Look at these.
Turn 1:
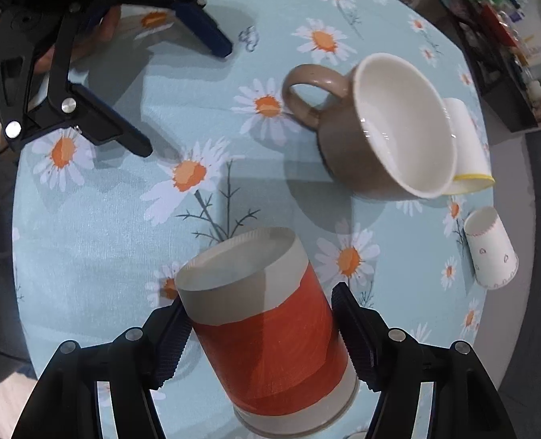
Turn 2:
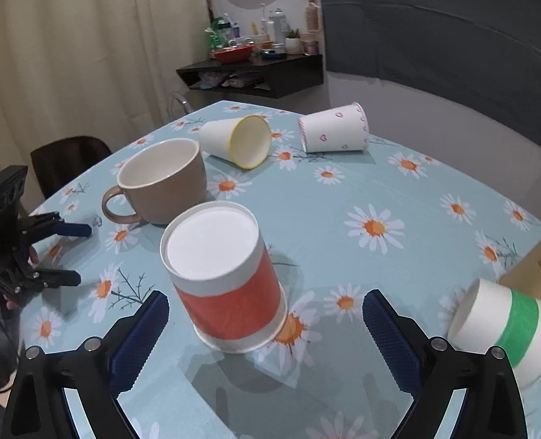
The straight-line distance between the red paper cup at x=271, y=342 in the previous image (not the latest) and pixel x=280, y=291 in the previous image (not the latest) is 18 millimeters.
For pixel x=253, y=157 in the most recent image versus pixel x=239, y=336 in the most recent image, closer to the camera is pixel x=239, y=336 in the most recent image.
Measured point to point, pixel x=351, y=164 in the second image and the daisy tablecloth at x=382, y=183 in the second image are 53 millimeters apart.
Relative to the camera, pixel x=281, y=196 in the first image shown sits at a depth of 170 millimeters.
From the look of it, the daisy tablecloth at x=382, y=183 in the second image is 288 millimeters from the camera.
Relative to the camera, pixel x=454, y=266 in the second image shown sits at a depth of 189 millimeters.
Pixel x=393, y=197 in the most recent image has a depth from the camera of 267 millimeters.
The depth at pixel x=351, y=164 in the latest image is 321 millimeters.
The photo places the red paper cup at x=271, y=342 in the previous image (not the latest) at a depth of 76 millimeters.
